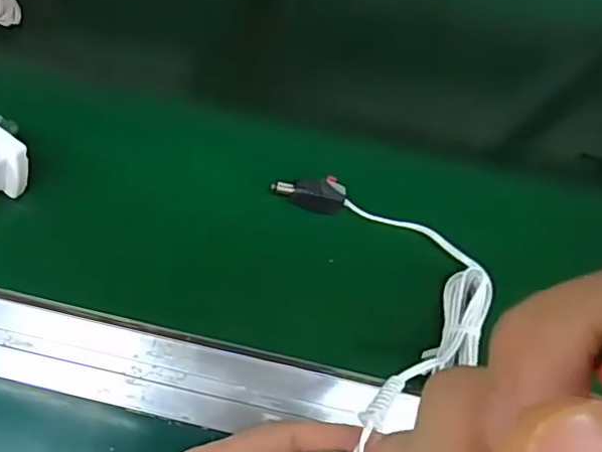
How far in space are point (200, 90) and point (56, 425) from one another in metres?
0.846

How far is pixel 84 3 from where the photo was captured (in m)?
0.894

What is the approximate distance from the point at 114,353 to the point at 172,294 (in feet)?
0.711

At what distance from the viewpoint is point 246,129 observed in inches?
21.26

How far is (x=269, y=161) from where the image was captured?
0.548 m

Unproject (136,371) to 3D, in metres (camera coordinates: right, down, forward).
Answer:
(-0.086, 0.076, 0.295)

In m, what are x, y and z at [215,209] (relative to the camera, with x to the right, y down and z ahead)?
(-0.079, -0.014, 0.531)

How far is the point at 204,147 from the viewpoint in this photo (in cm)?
52.5

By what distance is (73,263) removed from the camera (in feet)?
1.499

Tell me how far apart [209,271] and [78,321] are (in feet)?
0.756

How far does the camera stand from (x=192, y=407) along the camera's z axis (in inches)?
11.42

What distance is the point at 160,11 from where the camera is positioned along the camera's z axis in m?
0.971

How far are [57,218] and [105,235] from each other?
4.5cm

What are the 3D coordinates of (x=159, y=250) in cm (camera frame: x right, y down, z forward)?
(-12.5, 2.1, 50.6)

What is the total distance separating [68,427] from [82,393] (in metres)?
0.019

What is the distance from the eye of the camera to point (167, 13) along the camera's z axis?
0.980m

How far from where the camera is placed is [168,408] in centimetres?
28.5
